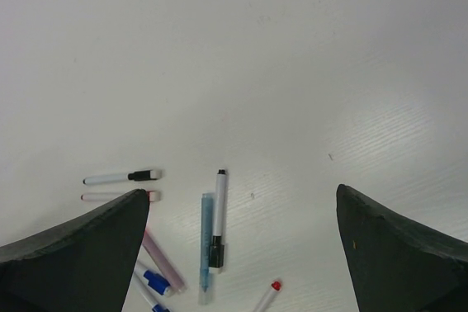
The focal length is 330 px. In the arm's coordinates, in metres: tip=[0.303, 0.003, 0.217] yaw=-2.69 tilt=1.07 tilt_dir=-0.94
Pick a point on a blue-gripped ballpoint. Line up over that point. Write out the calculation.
Blue-gripped ballpoint: pixel (207, 200)
Where the gripper would land: (309, 200)
Error right in the image ≈ -0.110 m
Error up in the image ≈ 0.002 m
Image right, in the arm's axes = (cos(yaw), sin(yaw)) = (cos(-2.69), sin(-2.69)) = (-0.900, -0.436)
Image up, in the arm's axes = (-sin(yaw), cos(yaw)) = (0.436, -0.900)
Move = error right × image right + error up × image up = -0.110 × (-0.900, -0.436) + 0.002 × (0.436, -0.900) = (0.100, 0.046) m
New position = tip + move = (0.303, 0.003) + (0.100, 0.046) = (0.403, 0.049) m
Length of the move = √(0.100² + 0.046²) = 0.110 m
Already lined up (within 0.02 m)? 0.110 ≥ 0.02, so no
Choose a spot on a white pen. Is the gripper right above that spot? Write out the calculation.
White pen: pixel (216, 251)
Where the gripper would land: (309, 200)
Error right in the image ≈ -0.099 m
Error up in the image ≈ -0.052 m
Image right, in the arm's axes = (cos(yaw), sin(yaw)) = (cos(-2.69), sin(-2.69)) = (-0.900, -0.436)
Image up, in the arm's axes = (-sin(yaw), cos(yaw)) = (0.436, -0.900)
Move = error right × image right + error up × image up = -0.099 × (-0.900, -0.436) + (-0.052) × (0.436, -0.900) = (0.066, 0.090) m
New position = tip + move = (0.303, 0.003) + (0.066, 0.090) = (0.369, 0.093) m
Length of the move = √(0.066² + 0.090²) = 0.112 m
Lined up (within 0.02 m)? 0.112 ≥ 0.02, so no
